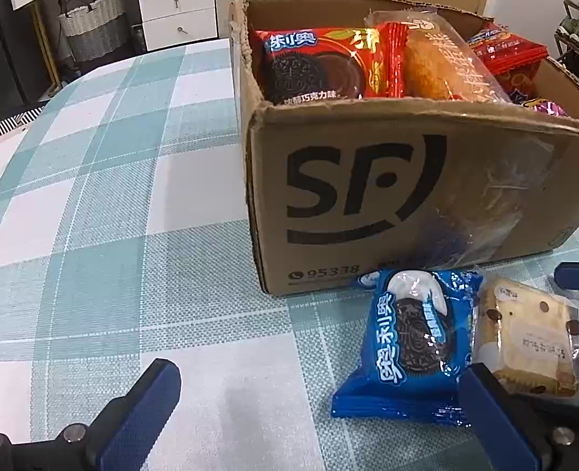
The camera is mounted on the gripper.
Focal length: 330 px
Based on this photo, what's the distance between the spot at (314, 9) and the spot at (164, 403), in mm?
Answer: ~268 millimetres
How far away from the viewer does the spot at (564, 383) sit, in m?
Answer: ~0.12 metres
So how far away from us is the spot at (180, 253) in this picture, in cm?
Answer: ~22 centimetres
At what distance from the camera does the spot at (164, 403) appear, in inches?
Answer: ~4 inches
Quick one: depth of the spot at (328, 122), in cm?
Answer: ~10 centimetres
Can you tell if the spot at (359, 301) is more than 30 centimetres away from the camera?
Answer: no
